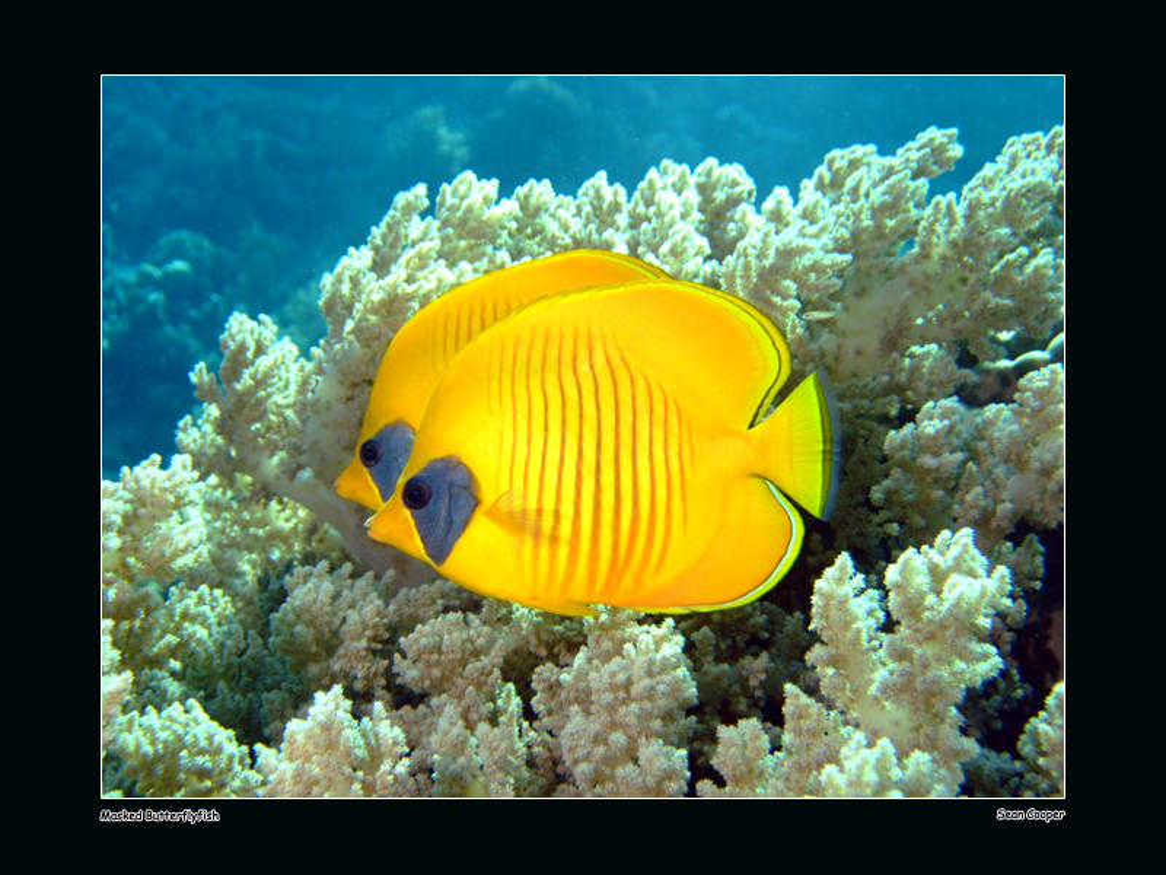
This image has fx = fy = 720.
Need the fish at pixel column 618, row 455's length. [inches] ~7.9 inches
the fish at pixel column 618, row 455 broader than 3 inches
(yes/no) yes
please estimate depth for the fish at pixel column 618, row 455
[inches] ~11.7 inches
